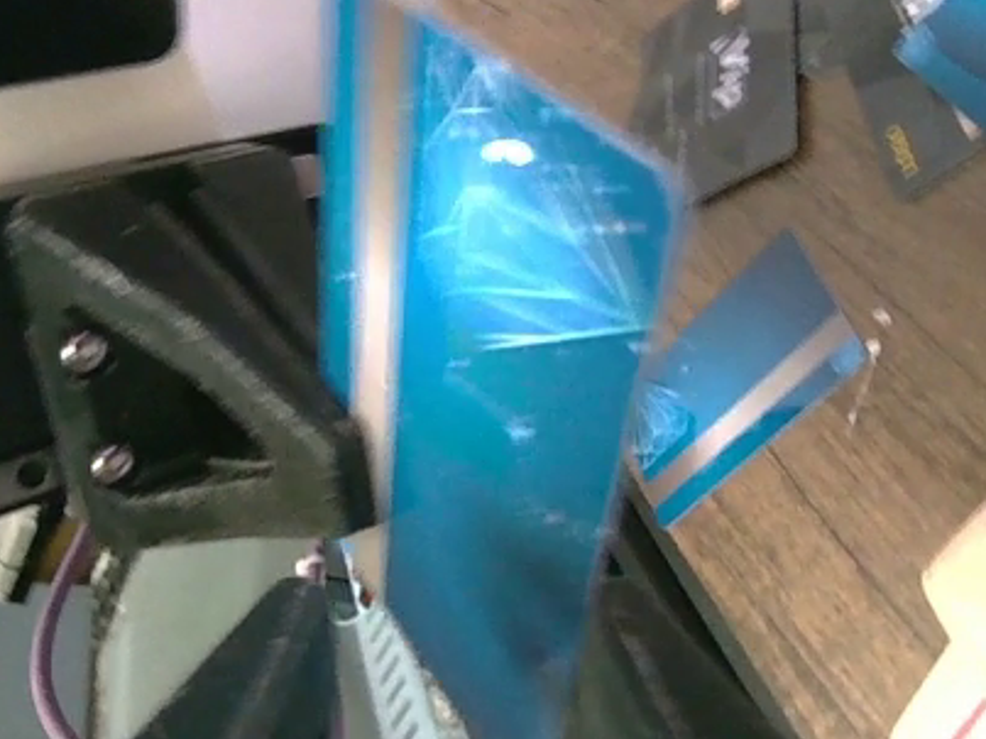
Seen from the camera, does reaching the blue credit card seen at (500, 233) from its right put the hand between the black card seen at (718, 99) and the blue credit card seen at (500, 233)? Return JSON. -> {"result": "yes"}
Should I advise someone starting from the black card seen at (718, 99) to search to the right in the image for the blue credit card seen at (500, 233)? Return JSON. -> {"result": "no"}
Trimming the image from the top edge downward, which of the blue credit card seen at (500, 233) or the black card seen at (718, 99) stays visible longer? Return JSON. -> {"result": "the blue credit card"}
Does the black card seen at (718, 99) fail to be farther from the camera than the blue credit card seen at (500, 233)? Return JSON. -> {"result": "no"}
